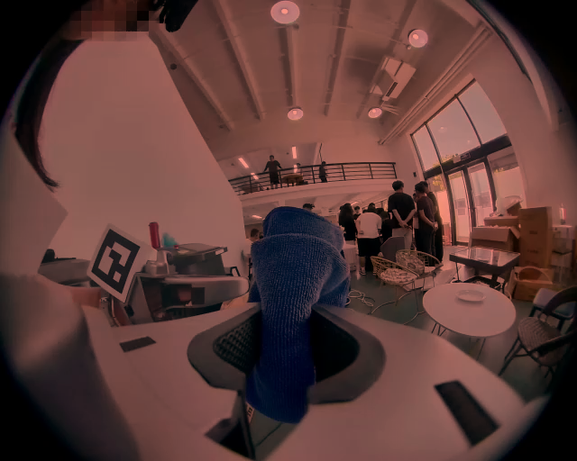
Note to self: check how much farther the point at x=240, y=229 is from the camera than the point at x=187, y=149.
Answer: 1.83 metres
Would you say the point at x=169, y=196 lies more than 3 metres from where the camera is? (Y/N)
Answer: N
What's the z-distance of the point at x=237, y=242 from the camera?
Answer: 2.96 metres
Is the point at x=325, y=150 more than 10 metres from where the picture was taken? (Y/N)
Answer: N
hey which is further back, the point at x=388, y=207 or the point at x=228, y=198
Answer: The point at x=228, y=198
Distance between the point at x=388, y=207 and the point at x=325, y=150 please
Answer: 4.49 metres
